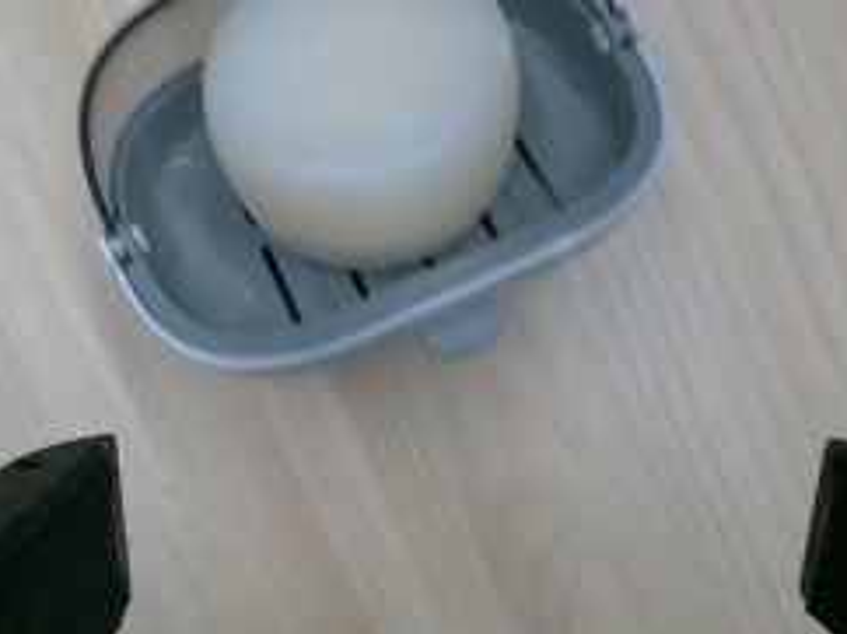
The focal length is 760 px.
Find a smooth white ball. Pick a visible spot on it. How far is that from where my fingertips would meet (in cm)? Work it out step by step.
Where the fingertips would meet: at (457, 464), depth ≈ 11.2 cm
Smooth white ball: at (358, 89), depth ≈ 15.9 cm
Forward = object depth − fingertip depth = 15.9 − 11.2 = 4.7 cm
Right of the fingertips ≈ -1.7 cm
Down from the fingertips ≈ -7.6 cm
Distance = √(forward² + right² + down²) = √(4.7² + (-1.7)² + (-7.6)²) = 9.1 cm
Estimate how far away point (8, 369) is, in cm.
21.4
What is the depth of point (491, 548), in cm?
23.4
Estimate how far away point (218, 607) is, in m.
0.23
